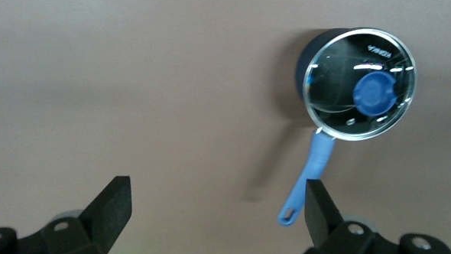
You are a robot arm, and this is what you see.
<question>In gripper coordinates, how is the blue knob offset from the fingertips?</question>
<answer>197 mm right, then 24 mm up, then 245 mm forward</answer>
